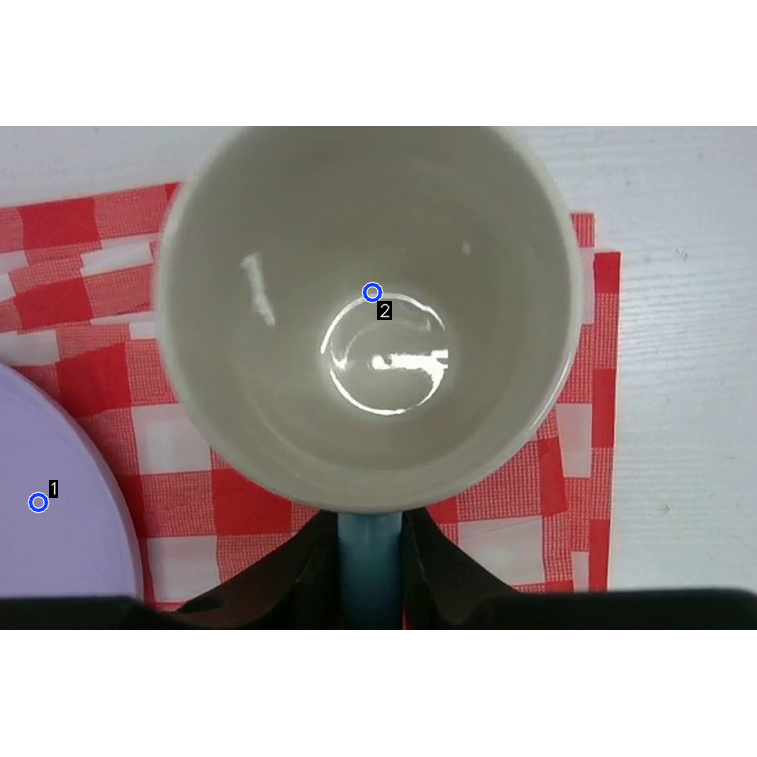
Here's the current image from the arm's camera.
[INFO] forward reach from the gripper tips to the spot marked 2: 2.1 in
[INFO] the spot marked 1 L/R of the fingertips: left
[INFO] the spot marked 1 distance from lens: 8.5 in
